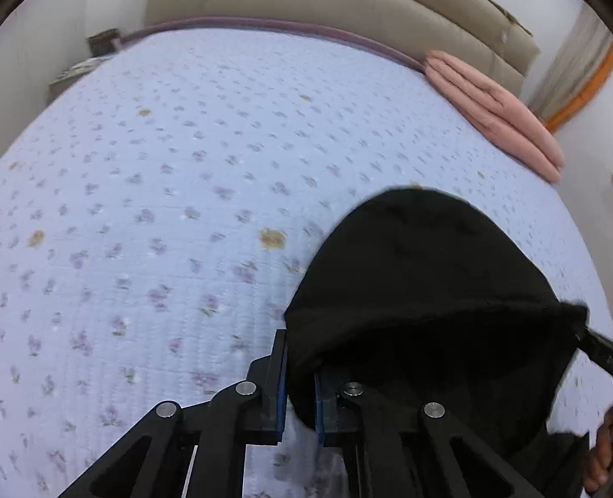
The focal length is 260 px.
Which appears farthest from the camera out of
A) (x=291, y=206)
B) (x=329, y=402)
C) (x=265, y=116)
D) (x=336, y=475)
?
(x=265, y=116)

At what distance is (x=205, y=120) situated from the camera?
292mm

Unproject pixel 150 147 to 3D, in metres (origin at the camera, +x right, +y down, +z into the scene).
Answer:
(-0.181, -0.122, 0.248)

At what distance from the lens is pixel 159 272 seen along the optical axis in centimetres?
18.5

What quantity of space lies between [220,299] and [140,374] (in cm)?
8.6

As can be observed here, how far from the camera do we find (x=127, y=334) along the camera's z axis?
153mm

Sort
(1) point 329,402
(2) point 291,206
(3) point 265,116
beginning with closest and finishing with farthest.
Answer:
(1) point 329,402 < (2) point 291,206 < (3) point 265,116

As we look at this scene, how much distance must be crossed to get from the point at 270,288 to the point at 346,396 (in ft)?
0.456

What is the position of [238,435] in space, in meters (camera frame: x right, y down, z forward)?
(-0.019, 0.051, 0.057)

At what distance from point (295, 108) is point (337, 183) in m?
0.158

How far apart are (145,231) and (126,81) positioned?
0.378 m

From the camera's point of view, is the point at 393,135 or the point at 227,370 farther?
the point at 393,135

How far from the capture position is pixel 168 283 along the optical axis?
18.3 cm

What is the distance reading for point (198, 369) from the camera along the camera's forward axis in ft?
0.511

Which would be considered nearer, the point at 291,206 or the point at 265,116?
the point at 291,206

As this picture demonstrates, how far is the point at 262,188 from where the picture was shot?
258 mm

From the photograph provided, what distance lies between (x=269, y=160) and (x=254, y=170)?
1.01 inches

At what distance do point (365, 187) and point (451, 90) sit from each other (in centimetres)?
75.5

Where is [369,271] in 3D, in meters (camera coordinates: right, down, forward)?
(0.039, 0.014, 0.158)

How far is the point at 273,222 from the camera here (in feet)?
0.784

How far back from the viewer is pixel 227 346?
170 millimetres

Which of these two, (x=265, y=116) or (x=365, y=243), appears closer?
(x=365, y=243)

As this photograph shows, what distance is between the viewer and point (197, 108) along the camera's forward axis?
30.1cm
